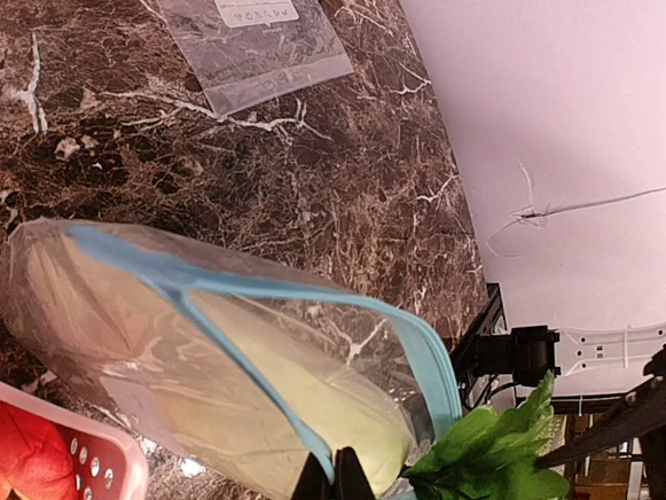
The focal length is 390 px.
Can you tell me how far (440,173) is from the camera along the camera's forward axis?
597mm

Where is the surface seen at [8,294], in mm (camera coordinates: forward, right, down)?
(145, -158, 21)

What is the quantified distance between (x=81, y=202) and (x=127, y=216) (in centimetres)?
3.0

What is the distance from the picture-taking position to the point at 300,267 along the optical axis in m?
0.323

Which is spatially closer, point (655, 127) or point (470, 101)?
point (655, 127)

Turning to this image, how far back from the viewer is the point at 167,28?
0.248 m

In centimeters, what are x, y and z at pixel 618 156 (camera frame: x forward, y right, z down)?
(55.5, 50.5, -16.6)

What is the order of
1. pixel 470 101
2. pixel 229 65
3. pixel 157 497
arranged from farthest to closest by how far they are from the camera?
pixel 470 101 > pixel 229 65 > pixel 157 497

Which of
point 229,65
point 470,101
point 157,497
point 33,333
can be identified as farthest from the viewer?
point 470,101

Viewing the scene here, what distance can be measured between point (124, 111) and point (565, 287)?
0.769 meters

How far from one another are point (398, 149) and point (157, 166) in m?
0.337

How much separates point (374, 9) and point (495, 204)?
16.64 inches

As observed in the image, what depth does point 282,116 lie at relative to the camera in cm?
33.4

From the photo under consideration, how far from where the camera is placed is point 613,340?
16.07 inches

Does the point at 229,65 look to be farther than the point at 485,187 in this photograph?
No

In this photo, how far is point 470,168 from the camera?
72.6cm

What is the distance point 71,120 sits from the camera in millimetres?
189

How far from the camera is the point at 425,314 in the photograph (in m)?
0.482

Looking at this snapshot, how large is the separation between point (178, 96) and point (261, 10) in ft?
0.500

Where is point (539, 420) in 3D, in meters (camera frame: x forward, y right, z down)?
(0.130, 0.081, 0.066)

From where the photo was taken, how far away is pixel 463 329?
578 millimetres

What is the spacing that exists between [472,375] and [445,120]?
47.5 centimetres

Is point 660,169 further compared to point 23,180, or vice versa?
point 660,169
